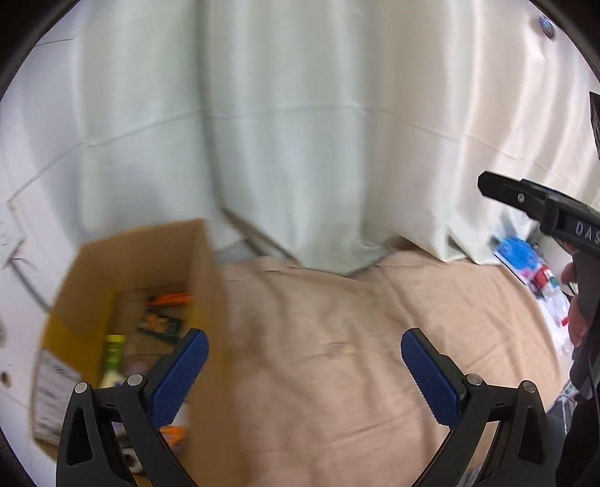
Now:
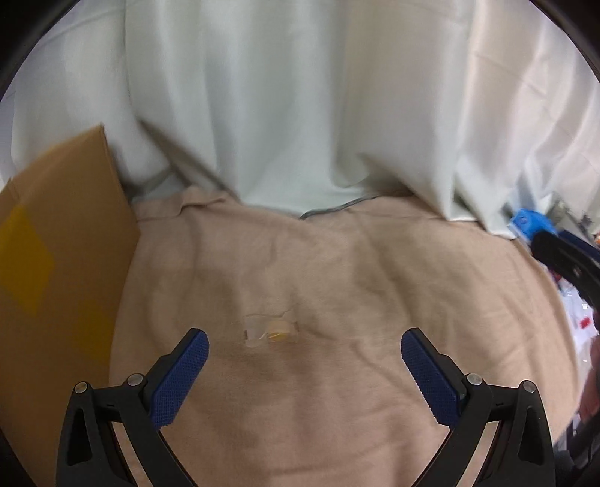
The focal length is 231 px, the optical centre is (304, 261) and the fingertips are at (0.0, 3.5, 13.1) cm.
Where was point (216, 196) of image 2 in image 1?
[285, 263]
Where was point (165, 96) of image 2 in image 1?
[251, 198]
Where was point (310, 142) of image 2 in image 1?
[348, 220]
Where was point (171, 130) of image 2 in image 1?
[253, 221]
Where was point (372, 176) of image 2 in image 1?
[390, 238]
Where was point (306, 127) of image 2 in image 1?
[346, 210]
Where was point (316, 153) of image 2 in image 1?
[352, 226]
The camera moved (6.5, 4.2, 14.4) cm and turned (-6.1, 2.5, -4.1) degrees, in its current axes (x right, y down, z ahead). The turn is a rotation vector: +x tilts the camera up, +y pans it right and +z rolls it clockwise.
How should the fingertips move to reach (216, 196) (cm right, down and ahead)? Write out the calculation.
In image 1: (285, 263)
Lens distortion: too large to triangulate
Depth ≈ 28.5 cm
Right of the camera ≈ -11.7 cm
Down from the camera ≈ -8.8 cm
Offset = (right, down, depth) - fingertips = (-11.7, -8.8, 28.5) - (0.0, 3.5, 13.1) = (-11.7, -12.3, 15.4) cm
Between the fingers? no
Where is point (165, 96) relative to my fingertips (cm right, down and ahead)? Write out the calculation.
In image 1: (251, 198)
Lens distortion: too large to triangulate
Depth ≈ 16.2 cm
Right of the camera ≈ -14.6 cm
Down from the camera ≈ -17.5 cm
Offset = (right, down, depth) - fingertips = (-14.6, -17.5, 16.2) - (0.0, 3.5, 13.1) = (-14.6, -21.0, 3.1) cm
Between the fingers? no
